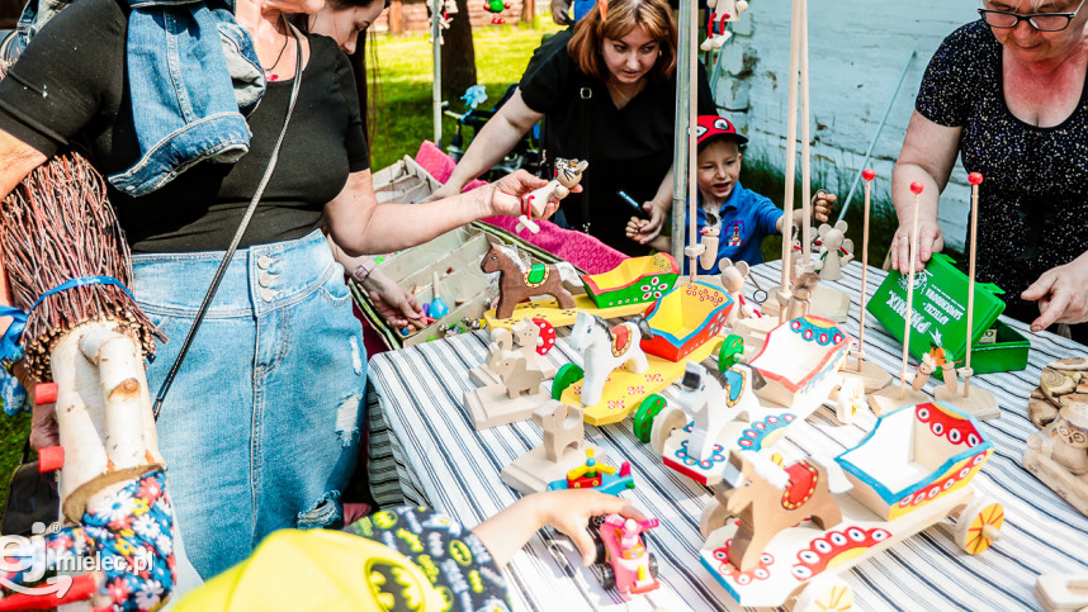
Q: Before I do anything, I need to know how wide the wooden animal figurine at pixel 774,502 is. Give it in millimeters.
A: 148 millimeters
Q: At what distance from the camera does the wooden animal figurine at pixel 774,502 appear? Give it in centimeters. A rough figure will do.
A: 113 centimeters
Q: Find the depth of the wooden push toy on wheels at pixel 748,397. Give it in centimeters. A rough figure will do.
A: 139 centimeters
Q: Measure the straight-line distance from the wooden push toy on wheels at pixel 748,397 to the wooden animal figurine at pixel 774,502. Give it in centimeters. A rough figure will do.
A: 28 centimeters
